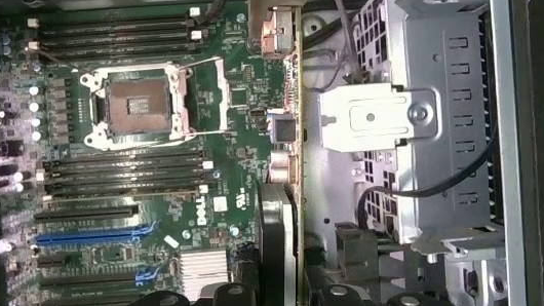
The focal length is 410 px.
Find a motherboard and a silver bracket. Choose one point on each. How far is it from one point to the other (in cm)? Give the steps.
Motherboard: at (129, 121), depth: about 36.9 cm
Silver bracket: at (368, 116), depth: about 29.4 cm
Gap across the image: about 19.8 cm
Depth gap = 36.9 - 29.4 = 7.5 cm
Distance = sqrt(gap across the image^2 + depth gap^2) = sqrt(19.8^2 + 7.5^2) = 21.2 cm
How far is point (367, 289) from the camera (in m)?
0.302
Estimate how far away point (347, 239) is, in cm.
30.4
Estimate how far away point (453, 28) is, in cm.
29.4
